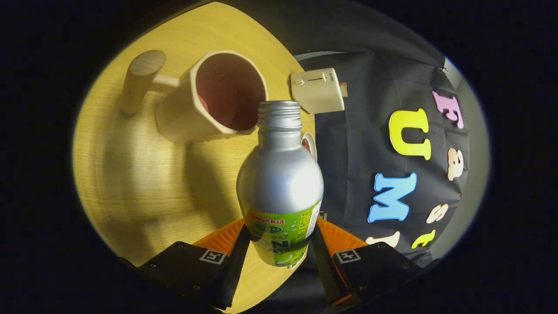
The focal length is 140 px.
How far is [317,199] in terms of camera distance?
92 millimetres

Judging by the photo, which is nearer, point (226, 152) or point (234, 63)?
point (234, 63)

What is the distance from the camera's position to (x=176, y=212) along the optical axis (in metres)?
0.15

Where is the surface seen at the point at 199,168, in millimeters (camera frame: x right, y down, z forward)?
(-128, 9, 193)

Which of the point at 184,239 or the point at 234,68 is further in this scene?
the point at 184,239

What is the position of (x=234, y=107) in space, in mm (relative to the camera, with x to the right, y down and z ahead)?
(-63, -83, 165)

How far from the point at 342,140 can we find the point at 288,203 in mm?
720

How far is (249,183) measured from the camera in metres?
0.09

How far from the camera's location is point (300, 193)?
83 mm

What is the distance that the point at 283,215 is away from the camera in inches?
3.29

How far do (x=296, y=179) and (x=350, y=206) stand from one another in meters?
0.76

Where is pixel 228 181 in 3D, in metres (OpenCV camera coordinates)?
(-0.096, 0.038, 0.238)

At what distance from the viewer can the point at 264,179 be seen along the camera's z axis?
3.22 inches

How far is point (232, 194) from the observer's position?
24.2 centimetres

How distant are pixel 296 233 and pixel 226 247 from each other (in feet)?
0.18

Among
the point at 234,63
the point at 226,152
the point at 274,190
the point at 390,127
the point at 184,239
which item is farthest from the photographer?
the point at 390,127

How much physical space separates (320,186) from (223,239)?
9.2 cm

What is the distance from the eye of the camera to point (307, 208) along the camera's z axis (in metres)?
0.09

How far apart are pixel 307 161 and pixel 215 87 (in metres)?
0.17

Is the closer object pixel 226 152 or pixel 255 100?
pixel 255 100

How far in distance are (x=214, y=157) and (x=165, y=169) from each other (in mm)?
89

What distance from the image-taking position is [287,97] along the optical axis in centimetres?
44.8

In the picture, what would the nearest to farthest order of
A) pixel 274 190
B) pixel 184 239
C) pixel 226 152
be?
pixel 274 190, pixel 184 239, pixel 226 152
